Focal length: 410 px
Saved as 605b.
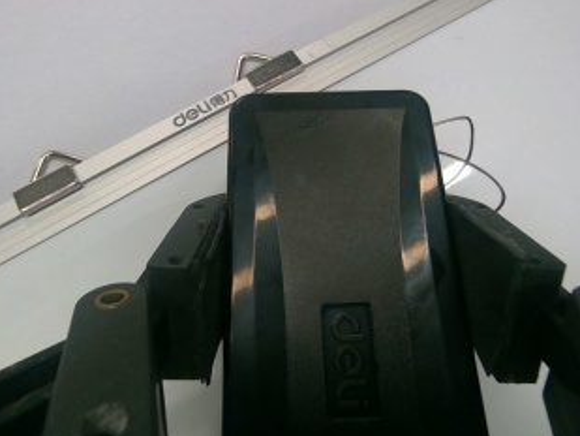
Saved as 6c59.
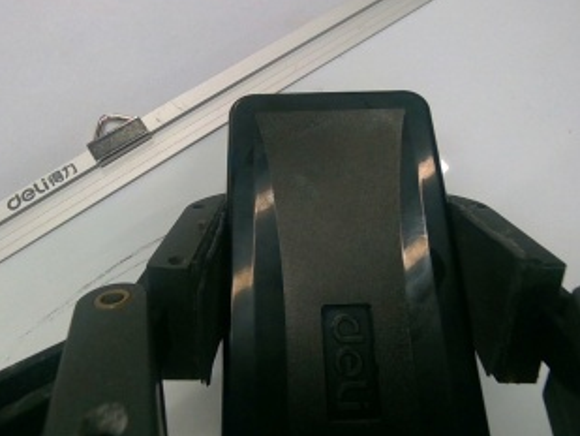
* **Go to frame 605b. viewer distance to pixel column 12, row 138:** 0.144 meters
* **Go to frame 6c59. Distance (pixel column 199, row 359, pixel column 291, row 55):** 0.111 meters
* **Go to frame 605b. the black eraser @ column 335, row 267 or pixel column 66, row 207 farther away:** Pixel column 66, row 207
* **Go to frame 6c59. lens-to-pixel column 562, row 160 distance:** 0.131 meters
